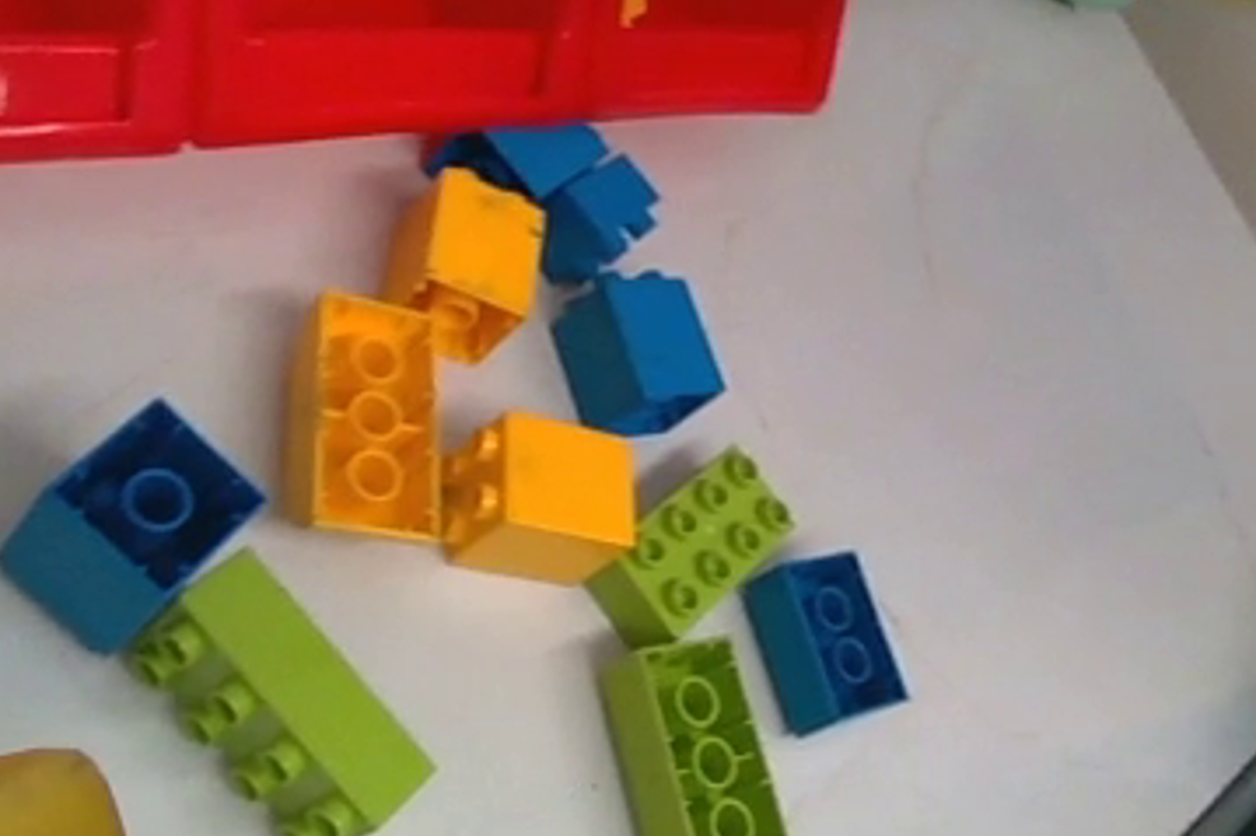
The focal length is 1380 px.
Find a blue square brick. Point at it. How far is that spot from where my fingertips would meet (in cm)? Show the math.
Where the fingertips would meet: at (805, 818), depth: about 9.4 cm
Blue square brick: at (628, 341), depth: about 39.0 cm
Forward = object depth - fingertip depth = 39.0 - 9.4 = 29.6 cm
Right of the fingertips: about -4.5 cm
Down from the fingertips: about -2.5 cm
Total distance = sqrt(forward^2 + right^2 + down^2) = sqrt(29.6^2 + (-4.5)^2 + (-2.5)^2) = 30.0 cm
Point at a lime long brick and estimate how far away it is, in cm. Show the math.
Pixel: (309, 743)
Edge pixels: (182, 599), (376, 824)
Size in pixels = sqrt((376 - 182)^2 + (824 - 599)^2) = 297 px
Real size: about 6.0 cm
Depth = focal length * real size / size in pixels = 1380 * 6.0 / 297 = 27.9 cm
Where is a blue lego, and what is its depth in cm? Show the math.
Pixel: (117, 536)
Edge pixels: (50, 611), (205, 444)
Size in pixels = sqrt((205 - 50)^2 + (611 - 444)^2) = 228 px
Real size: about 4.6 cm
Depth = focal length * real size / size in pixels = 1380 * 4.6 / 228 = 27.8 cm
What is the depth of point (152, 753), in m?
0.288
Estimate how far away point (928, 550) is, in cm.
47.8
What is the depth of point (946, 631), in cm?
46.4
